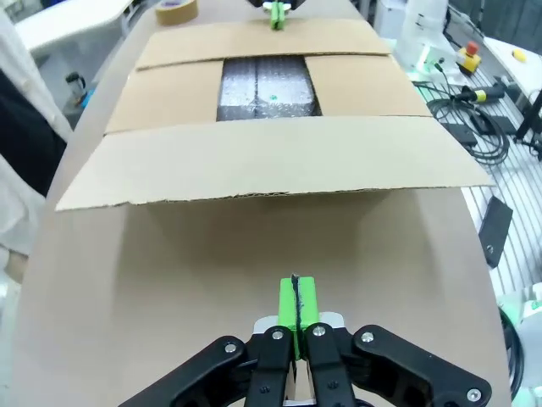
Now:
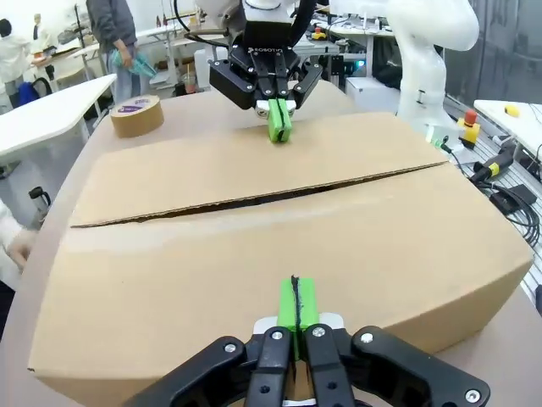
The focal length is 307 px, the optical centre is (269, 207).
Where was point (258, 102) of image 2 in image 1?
[264, 3]
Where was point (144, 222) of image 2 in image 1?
[184, 67]
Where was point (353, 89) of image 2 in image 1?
[383, 7]
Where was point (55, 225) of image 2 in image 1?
[108, 85]
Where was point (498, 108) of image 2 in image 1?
[505, 50]
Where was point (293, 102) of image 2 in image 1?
[289, 4]
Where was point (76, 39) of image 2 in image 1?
out of view
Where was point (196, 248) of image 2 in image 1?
[213, 79]
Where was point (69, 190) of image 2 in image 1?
[118, 63]
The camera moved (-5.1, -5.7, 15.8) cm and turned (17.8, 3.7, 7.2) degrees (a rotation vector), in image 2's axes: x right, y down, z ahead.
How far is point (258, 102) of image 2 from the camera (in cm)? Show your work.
Match in image 1: (264, 3)
Lens distortion: too large to triangulate
Depth ~ 28.5 cm
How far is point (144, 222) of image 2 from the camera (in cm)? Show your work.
Match in image 1: (184, 67)
Lens distortion: too large to triangulate
Depth ~ 21.6 cm
